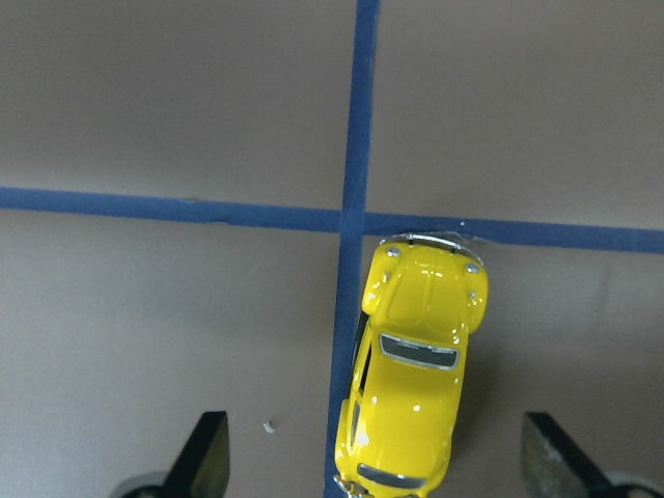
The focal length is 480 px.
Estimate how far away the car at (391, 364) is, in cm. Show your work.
Real size: about 4.3 cm
Opposite edges: (353, 357), (462, 378)
Size in the image = sqrt((462 - 353)^2 + (378 - 357)^2) = 111 px
Distance from the camera = focal length * real size / size in the image = 480 * 4.3 / 111 = 18.6 cm
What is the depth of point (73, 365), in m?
0.23
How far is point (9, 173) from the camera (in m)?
0.22
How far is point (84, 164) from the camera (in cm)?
21.7
